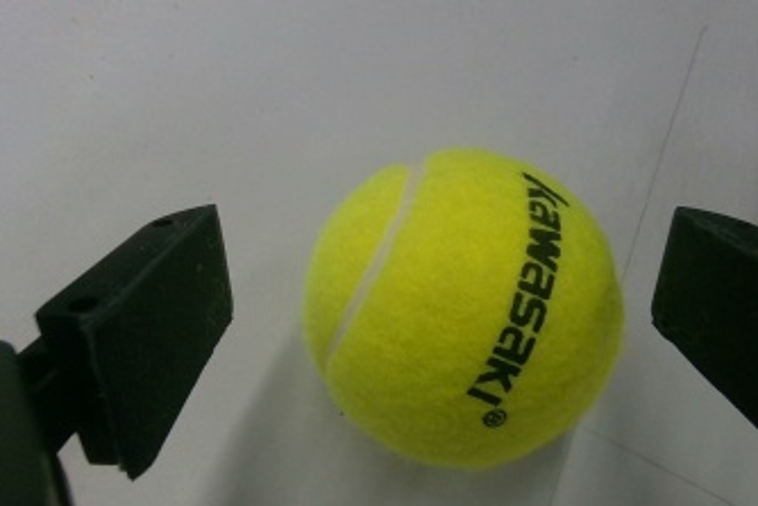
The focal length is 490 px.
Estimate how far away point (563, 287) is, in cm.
8.1
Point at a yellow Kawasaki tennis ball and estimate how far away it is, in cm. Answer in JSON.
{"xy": [461, 300], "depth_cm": 7.8}
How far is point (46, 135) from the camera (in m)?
0.15
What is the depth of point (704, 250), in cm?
7.6
